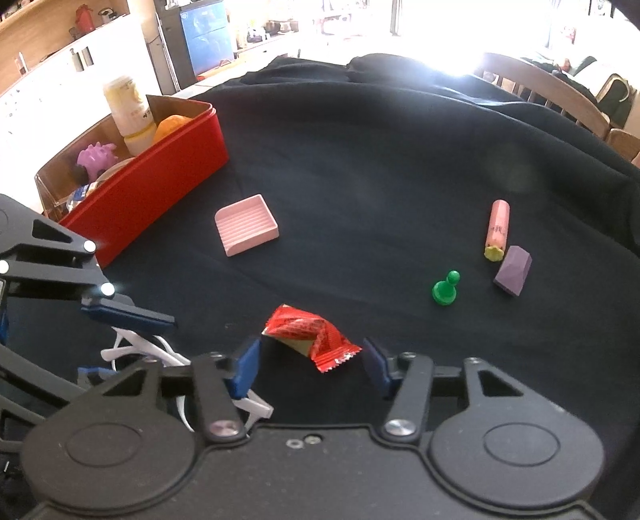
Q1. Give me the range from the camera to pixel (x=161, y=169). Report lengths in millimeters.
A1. 222 millimeters

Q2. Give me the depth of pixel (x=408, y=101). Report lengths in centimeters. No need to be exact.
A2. 25 centimeters

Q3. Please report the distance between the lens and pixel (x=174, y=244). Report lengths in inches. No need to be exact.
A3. 9 inches

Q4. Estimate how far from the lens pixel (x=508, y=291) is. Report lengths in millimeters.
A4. 174 millimeters

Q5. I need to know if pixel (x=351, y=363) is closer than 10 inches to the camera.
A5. yep

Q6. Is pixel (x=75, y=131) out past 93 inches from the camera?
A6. nope

